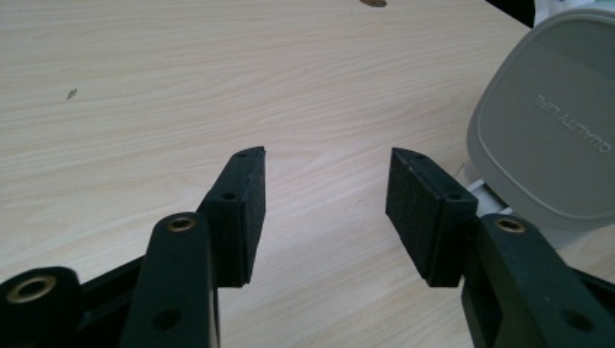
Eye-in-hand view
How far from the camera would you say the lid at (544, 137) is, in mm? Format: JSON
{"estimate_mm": 133}

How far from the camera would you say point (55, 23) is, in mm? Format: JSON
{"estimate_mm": 352}

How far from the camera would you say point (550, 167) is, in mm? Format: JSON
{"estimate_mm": 134}

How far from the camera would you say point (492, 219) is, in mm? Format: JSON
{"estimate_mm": 74}

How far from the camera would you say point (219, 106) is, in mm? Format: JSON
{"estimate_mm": 307}

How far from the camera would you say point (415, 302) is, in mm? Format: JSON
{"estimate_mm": 215}

